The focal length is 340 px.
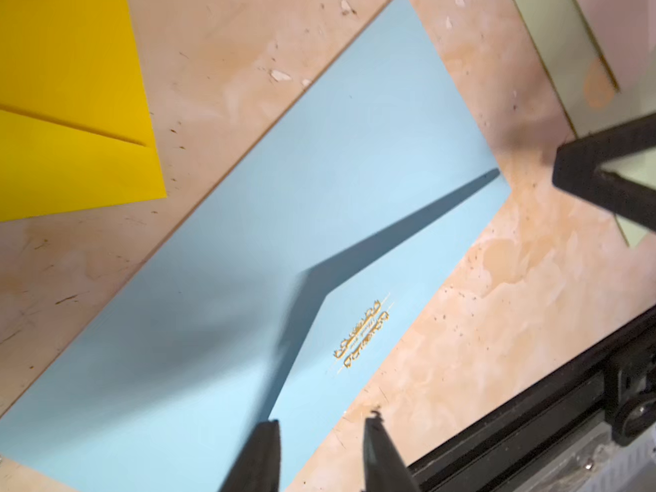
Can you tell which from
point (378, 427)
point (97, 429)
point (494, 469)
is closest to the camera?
point (378, 427)

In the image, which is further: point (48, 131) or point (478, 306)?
point (478, 306)

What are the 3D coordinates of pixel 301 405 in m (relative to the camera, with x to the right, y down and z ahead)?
(-0.013, 0.069, 0.153)

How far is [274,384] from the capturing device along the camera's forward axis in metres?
0.146

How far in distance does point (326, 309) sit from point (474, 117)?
116 mm

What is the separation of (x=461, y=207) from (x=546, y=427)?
0.537 ft

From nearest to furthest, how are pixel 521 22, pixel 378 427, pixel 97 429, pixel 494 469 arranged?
pixel 378 427
pixel 97 429
pixel 521 22
pixel 494 469

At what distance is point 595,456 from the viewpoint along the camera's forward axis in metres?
0.253

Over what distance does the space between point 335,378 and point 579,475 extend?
220 millimetres

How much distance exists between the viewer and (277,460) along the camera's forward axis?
3.44 inches

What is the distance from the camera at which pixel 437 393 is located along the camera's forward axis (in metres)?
0.188

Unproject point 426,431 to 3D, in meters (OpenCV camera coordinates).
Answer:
(0.055, 0.097, 0.189)

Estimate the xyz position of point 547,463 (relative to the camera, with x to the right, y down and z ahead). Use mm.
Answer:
(149, 139, 234)

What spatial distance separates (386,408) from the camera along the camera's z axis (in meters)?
0.174

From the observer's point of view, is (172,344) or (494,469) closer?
(172,344)

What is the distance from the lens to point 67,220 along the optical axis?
10.7cm

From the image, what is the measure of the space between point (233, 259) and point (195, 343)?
34mm

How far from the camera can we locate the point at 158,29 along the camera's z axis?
111 mm

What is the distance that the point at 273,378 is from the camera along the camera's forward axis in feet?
0.478

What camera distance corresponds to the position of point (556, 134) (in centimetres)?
19.8

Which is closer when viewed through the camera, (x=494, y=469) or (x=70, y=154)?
(x=70, y=154)

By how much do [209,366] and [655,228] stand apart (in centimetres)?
18.2

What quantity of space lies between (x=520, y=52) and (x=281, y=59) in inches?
5.10
